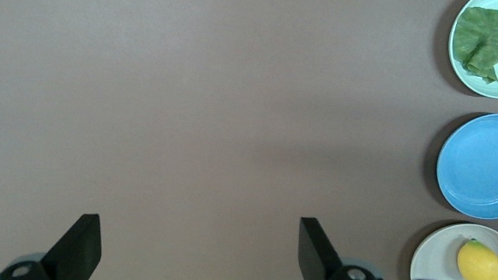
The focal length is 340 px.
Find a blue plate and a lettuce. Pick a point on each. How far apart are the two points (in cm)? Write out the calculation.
Blue plate: pixel (467, 160), depth ≈ 61.5 cm
Lettuce: pixel (475, 36), depth ≈ 57.3 cm
Difference across the image ≈ 22.1 cm
Depth difference = 61.5 - 57.3 = 4.2 cm
Total distance = √(difference across the image² + depth difference²) = √(22.1² + 4.2²) = 22.5 cm
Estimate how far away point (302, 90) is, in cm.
61.6
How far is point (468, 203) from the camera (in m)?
0.625
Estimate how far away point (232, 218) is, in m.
0.658
